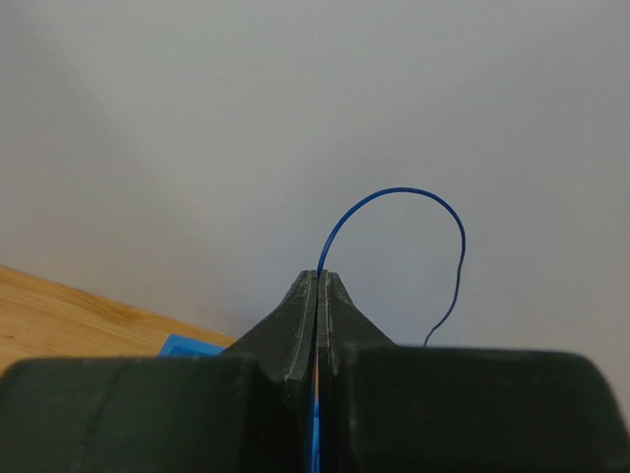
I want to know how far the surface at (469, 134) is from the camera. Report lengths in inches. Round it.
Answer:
About 12in.
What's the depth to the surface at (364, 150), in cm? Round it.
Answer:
About 33cm from the camera.
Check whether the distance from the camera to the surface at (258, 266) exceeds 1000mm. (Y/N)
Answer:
N
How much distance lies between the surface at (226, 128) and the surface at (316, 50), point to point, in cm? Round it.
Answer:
Approximately 11cm.
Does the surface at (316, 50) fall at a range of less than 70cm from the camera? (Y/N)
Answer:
Y
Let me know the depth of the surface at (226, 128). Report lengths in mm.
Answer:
About 353mm.
